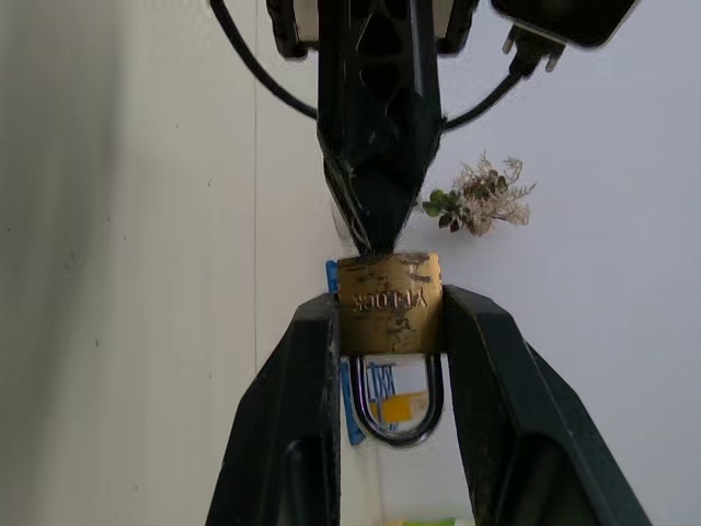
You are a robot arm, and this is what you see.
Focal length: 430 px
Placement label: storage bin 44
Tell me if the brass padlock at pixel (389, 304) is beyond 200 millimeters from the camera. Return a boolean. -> false
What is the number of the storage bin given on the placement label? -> Bin 44
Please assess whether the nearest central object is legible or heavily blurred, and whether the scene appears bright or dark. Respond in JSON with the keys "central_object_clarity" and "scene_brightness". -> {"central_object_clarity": "legible", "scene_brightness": "bright"}
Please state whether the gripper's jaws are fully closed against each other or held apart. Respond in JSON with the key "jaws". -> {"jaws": "held apart"}
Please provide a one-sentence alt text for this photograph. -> A brass-coloured padlock is positioned between the black jaws of a gripper, with a small artificial-looking plant and other items on a pale surface behind it.
